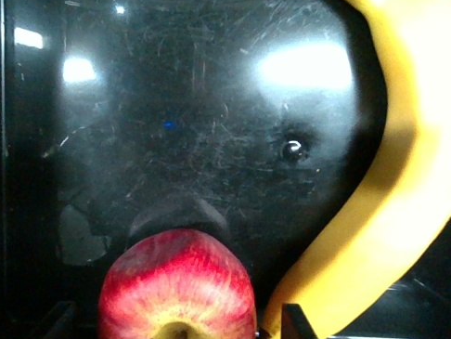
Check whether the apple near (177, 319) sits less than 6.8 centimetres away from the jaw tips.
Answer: Yes
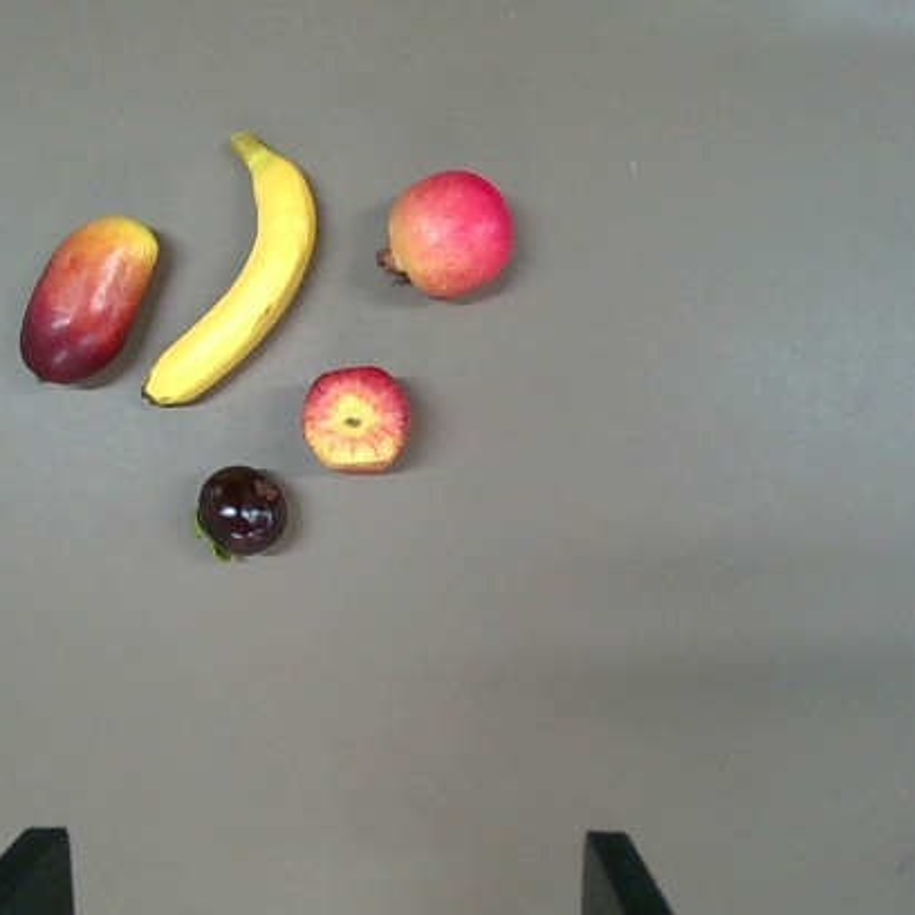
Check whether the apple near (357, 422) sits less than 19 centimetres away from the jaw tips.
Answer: No
